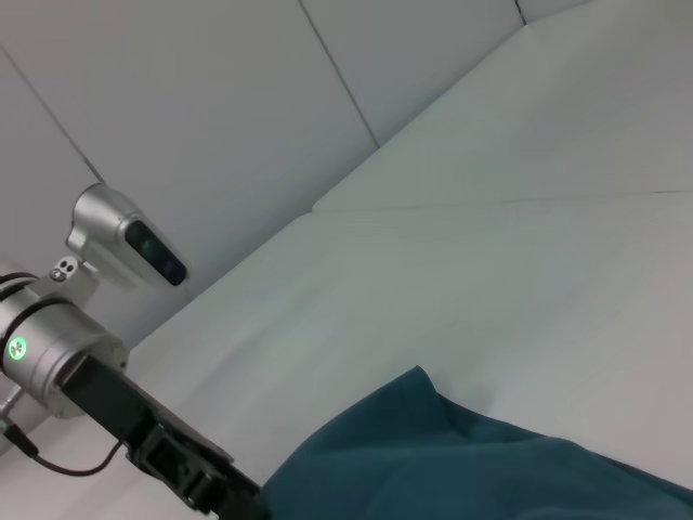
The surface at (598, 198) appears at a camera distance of 57 centimeters.
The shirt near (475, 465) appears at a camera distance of 35 centimeters.
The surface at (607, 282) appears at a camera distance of 46 centimeters.
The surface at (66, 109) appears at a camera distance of 85 centimeters.
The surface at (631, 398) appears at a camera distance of 36 centimeters.
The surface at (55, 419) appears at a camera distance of 80 centimeters.
